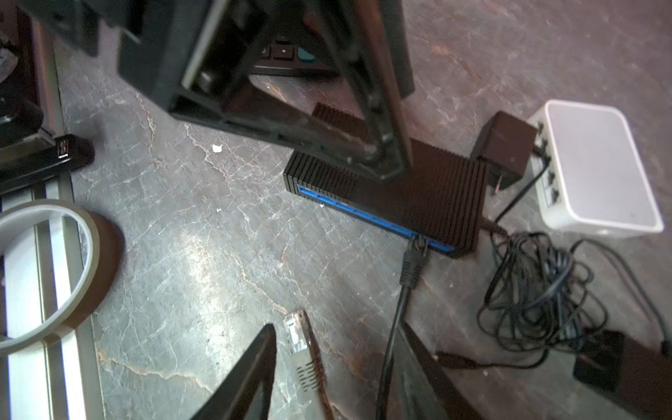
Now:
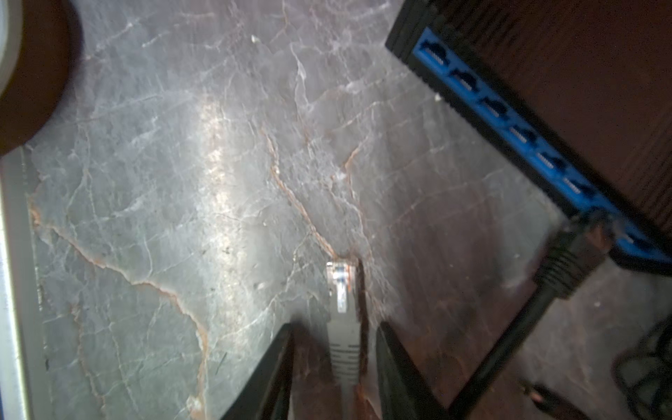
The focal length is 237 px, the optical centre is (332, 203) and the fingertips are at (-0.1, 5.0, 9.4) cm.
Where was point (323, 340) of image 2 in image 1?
[293, 371]
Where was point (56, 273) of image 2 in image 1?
[115, 390]
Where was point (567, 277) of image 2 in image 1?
[410, 276]
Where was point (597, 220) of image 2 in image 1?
[414, 240]
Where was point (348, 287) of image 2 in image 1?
[297, 328]
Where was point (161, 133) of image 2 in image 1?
[173, 277]
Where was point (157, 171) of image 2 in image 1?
[174, 300]
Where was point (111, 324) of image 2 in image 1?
[154, 414]
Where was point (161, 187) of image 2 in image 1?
[177, 309]
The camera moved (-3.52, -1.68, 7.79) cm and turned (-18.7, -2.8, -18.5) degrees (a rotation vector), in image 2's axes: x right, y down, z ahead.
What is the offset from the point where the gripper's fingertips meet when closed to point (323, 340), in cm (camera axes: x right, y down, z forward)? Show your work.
In image 1: (293, 371)
Lens distortion: small
Corrected for the turn = (293, 371) rotated by (18.7, 2.8, 18.5) degrees = (277, 259)
Parallax in y = 259 − 340 = -81 px
Pixels from centre = 259 − 203 = 56 px
Depth = (focal length × move down − pixels from centre × move ahead) / parallax = (237 × (-1.68) − 56 × 7.79) / (-81) = (-398.16 − 436.24) / (-81) = -834.4 / (-81) = 10.3 cm
Right of the camera ≈ -0.4 cm
Down from the camera ≈ 5.6 cm
From the fingertips = (right, down, depth) − fingertips = (-0.4, 5.6, 10.3) − (-0.1, 5.0, 9.4) = (-0.3, 0.6, 0.9) cm
Is that point where the fingertips would close? maybe
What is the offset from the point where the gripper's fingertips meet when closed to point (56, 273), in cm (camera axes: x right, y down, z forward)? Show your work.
In image 1: (115, 390)
Lens distortion: small
Corrected for the turn = (115, 390) rotated by (18.7, 2.8, 18.5) degrees = (132, 224)
Parallax in x = 132 − 56 = 76 px
Pixels from centre = 132 − 332 = -200 px
Depth = (focal length × move right − pixels from centre × move ahead) / parallax = (237 × (-3.52) − (-200) × 7.79) / 76 = (-834.24 − (-1558)) / 76 = 723.76 / 76 = 9.5 cm
Right of the camera ≈ -11.1 cm
Down from the camera ≈ 2.6 cm
From the fingertips = (right, down, depth) − fingertips = (-11.1, 2.6, 9.5) − (-0.1, 5.0, 9.4) = (-11.0, -2.4, 0.1) cm
Is that point where the fingertips would close? no
